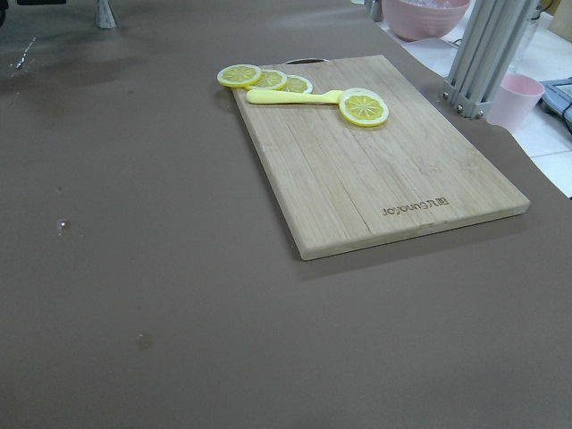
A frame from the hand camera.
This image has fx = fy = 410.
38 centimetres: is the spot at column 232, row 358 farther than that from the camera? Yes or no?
no
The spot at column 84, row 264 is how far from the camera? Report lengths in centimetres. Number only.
35
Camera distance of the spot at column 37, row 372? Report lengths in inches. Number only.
11
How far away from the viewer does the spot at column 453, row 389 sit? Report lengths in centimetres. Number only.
29
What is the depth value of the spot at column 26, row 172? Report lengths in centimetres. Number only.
42
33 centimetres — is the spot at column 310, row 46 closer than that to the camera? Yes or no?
no
